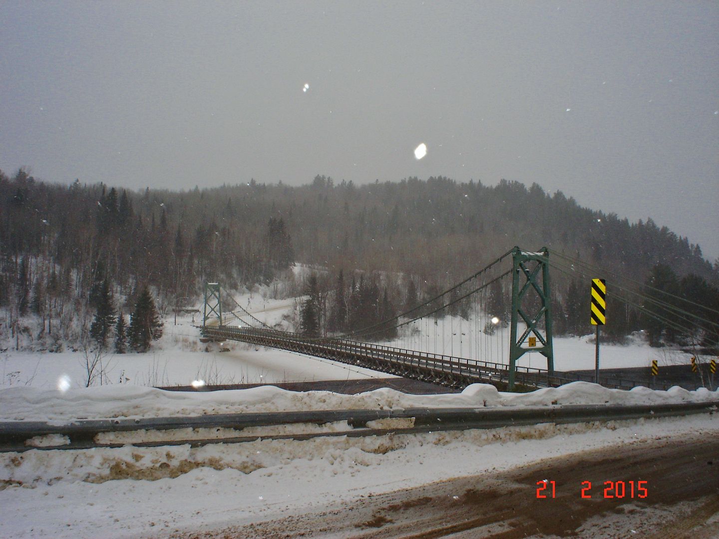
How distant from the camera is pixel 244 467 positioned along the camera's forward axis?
15.4 feet

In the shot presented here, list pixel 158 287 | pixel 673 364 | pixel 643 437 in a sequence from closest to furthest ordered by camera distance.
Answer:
pixel 643 437 → pixel 673 364 → pixel 158 287

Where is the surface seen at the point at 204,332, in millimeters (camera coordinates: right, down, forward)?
(-21671, 8857, 60719)

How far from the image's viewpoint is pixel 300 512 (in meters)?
4.04

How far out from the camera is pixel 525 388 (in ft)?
62.7

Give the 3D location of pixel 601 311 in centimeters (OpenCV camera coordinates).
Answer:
(655, 114, 1170)

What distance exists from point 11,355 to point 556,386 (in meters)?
49.8

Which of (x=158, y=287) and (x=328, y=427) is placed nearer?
(x=328, y=427)

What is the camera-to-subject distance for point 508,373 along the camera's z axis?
23.4 metres

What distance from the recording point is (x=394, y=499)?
443 centimetres

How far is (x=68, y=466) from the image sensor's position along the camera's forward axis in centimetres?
426

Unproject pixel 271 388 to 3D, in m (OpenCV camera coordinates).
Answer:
(-1.18, 1.58, 5.77)

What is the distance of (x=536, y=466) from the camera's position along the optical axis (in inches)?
222

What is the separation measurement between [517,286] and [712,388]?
1923 centimetres

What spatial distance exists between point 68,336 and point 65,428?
57744 mm

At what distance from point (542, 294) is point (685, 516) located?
725 inches

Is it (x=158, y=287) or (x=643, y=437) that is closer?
(x=643, y=437)

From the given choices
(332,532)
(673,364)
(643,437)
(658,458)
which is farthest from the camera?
(673,364)

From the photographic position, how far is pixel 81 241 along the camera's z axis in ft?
253

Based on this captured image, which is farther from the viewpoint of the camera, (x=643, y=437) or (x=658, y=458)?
(x=643, y=437)

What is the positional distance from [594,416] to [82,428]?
754 centimetres

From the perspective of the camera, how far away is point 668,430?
7.99 meters

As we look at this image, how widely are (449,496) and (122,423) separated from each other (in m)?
3.53
